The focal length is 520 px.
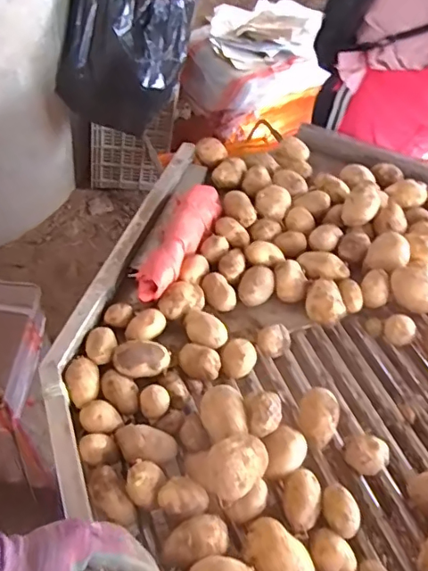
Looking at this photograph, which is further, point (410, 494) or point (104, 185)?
point (104, 185)

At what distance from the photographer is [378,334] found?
0.820 metres

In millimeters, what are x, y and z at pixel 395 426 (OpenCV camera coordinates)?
(245, 188, 744)

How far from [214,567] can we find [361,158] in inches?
32.66

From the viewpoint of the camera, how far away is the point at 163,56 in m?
1.497

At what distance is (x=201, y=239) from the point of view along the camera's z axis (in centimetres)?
88.4

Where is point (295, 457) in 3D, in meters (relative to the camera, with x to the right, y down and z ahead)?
(0.096, 0.205, 0.655)

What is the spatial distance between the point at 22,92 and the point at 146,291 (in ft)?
3.308

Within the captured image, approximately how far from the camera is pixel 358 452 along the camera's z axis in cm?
67.7

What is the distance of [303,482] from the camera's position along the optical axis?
2.090 ft

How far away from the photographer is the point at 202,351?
0.734 metres

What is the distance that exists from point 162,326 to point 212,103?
1220mm

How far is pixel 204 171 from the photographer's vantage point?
104.0cm

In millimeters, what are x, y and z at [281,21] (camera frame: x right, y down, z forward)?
(264, -1049, 1978)

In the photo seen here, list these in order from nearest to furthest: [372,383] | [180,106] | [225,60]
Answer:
[372,383] < [225,60] < [180,106]

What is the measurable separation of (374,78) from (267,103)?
0.786 m

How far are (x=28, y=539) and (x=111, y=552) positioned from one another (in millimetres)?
75

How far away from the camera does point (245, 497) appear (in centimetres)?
62.4

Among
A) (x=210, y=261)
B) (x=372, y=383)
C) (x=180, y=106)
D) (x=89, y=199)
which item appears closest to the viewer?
(x=372, y=383)

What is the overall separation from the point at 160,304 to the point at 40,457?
72.4 cm

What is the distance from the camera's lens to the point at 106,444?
2.125 feet

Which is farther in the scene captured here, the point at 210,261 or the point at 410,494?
the point at 210,261

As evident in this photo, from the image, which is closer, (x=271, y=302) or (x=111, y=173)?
(x=271, y=302)
